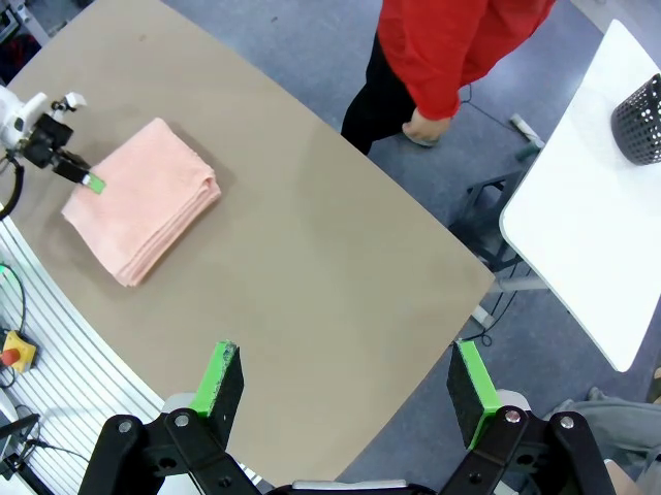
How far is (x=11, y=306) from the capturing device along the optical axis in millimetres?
699

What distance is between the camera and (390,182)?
715 mm

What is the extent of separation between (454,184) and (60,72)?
5.421ft

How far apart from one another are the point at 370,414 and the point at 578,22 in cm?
315.2

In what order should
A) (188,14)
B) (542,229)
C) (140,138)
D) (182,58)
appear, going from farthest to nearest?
(188,14)
(542,229)
(182,58)
(140,138)

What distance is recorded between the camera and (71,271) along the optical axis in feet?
1.996

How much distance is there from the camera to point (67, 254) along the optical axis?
61.1cm

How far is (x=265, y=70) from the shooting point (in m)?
1.646

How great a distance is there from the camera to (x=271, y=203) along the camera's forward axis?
0.678 meters

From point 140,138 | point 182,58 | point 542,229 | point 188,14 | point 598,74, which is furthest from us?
point 188,14

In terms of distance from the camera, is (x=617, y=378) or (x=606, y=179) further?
(x=617, y=378)

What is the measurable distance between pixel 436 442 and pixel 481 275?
1.238 m

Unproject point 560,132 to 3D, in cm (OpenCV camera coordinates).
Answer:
(59.5, -31.7, 81.2)

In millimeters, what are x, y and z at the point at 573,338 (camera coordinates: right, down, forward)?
(1334, 467, 1725)

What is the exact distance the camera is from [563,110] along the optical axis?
74.48 inches

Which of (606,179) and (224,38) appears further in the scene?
(224,38)

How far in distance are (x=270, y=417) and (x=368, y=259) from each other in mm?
344

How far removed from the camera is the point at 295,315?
661mm

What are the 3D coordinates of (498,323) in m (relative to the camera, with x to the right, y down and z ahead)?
(0.808, 0.336, 1.672)

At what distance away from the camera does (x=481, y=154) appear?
176.8 centimetres

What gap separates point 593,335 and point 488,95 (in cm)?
152.8

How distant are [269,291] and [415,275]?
276 mm

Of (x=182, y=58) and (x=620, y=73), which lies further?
(x=620, y=73)
